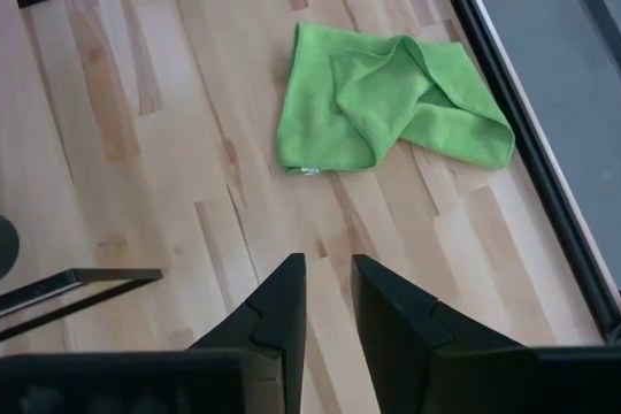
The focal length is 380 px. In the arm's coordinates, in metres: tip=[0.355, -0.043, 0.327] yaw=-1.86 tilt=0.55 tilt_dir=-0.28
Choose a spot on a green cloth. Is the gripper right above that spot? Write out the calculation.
Green cloth: pixel (381, 90)
Spot straight below the gripper: (313, 276)
Gap right in the picture ≈ 0.084 m
Gap up in the picture ≈ 0.224 m
Picture right, in the arm's axes = (cos(yaw), sin(yaw)) = (cos(-1.86), sin(-1.86)) = (-0.285, -0.958)
Picture up, in the arm's axes = (-sin(yaw), cos(yaw)) = (0.958, -0.285)
Move = gap right × picture right + gap up × picture up = 0.084 × (-0.285, -0.958) + 0.224 × (0.958, -0.285) = (0.191, -0.144) m
Goal = tip + move = (0.355, -0.043) + (0.191, -0.144) = (0.546, -0.187) m
Distance to move = √(0.191² + (-0.144)²) = 0.239 m
Lined up (within 0.02 m)? 0.239 ≥ 0.02, so no
